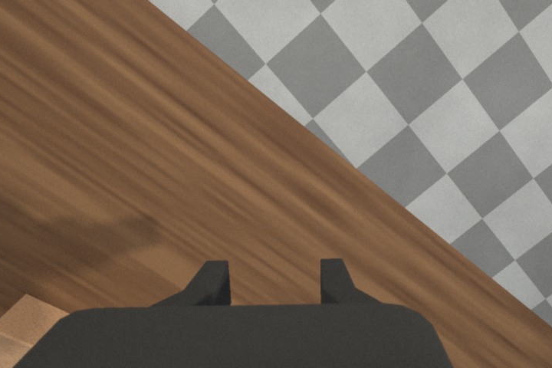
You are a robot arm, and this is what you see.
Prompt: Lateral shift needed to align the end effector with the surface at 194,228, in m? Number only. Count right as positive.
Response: -0.042

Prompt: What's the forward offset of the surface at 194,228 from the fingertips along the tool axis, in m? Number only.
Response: 0.071

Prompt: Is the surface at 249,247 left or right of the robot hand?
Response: left

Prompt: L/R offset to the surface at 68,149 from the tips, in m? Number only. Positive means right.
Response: -0.091

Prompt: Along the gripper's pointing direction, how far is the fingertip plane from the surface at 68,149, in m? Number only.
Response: 0.067

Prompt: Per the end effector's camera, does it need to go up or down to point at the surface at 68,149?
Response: up

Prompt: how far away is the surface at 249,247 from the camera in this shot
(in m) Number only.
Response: 0.197

